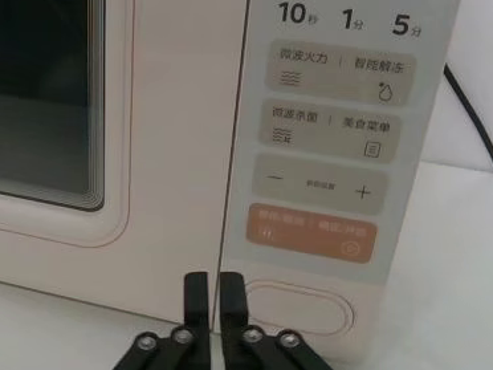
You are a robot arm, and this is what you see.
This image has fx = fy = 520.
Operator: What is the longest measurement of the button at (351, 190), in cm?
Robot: 5.8
